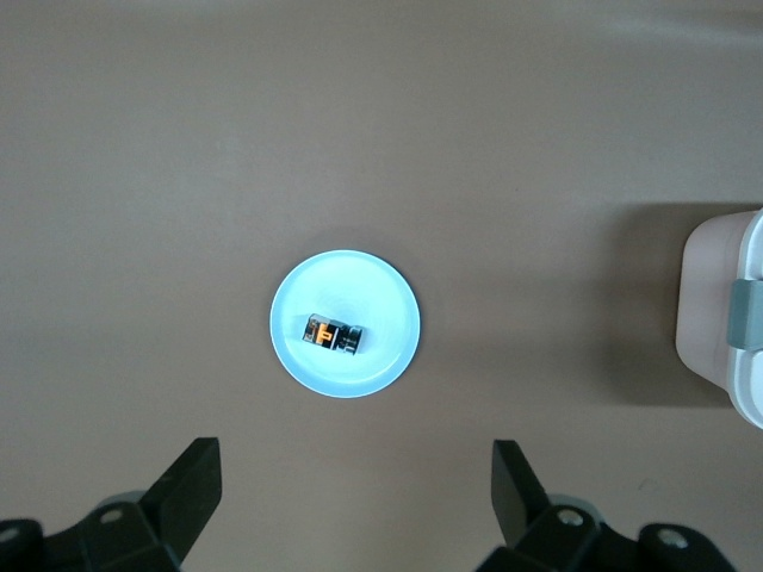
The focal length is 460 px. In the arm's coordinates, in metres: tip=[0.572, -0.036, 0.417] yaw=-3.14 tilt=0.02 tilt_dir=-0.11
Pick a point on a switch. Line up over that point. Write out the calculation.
Switch: at (332, 336)
Going straight down, the gripper lands at: (384, 312)
Offset right in the picture ≈ -0.062 m
Offset up in the picture ≈ -0.024 m
Picture right, in the arm's axes = (cos(yaw), sin(yaw)) = (cos(-3.14), sin(-3.14)) = (-1.000, -0.002)
Picture up, in the arm's axes = (-sin(yaw), cos(yaw)) = (0.002, -1.000)
Move = offset right × picture right + offset up × picture up = -0.062 × (-1.000, -0.002) + (-0.024) × (0.002, -1.000) = (0.062, 0.024) m
New position = tip + move = (0.572, -0.036) + (0.062, 0.024) = (0.634, -0.012) m
Distance to move = √(0.062² + 0.024²) = 0.066 m
Lined up before moving (within 0.02 m)? 0.066 ≥ 0.02, so no
